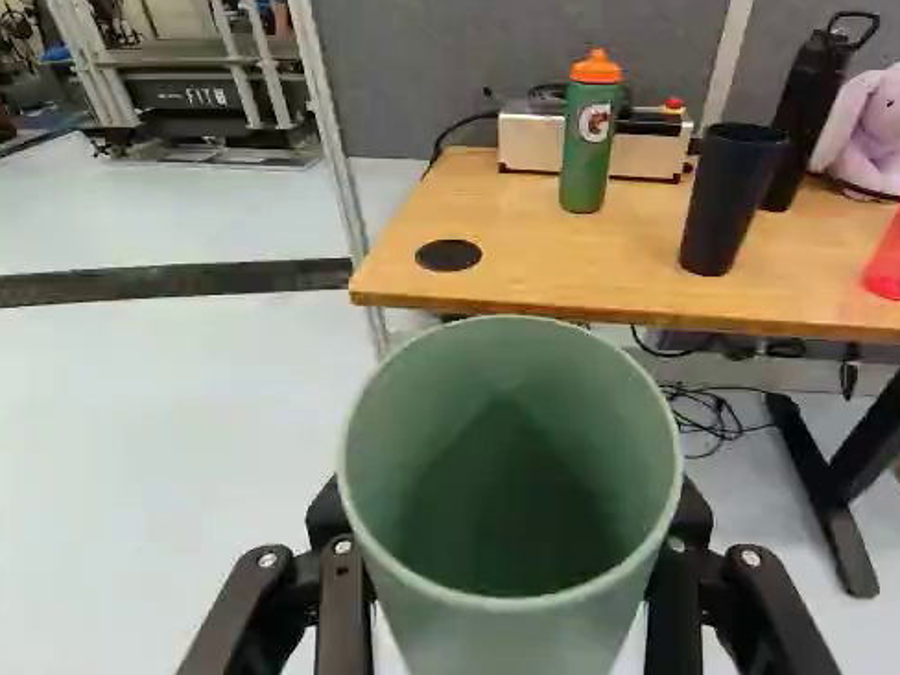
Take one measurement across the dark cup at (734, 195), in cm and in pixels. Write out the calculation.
True size: about 18.2 cm
Edges: (719, 276), (749, 124)
Apparent size = sqrt((749 - 719)^2 + (276 - 124)^2) = 155 px
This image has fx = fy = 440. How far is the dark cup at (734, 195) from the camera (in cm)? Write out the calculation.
Depth = focal length * true size / apparent size = 440 * 18.2 / 155 = 51.7 cm
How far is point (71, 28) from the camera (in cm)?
249.9
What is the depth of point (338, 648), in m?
0.096
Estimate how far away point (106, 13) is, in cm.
469.8
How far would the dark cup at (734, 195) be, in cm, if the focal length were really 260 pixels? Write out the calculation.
Depth = focal length * true size / apparent size = 260 * 18.2 / 155 = 30.5 cm
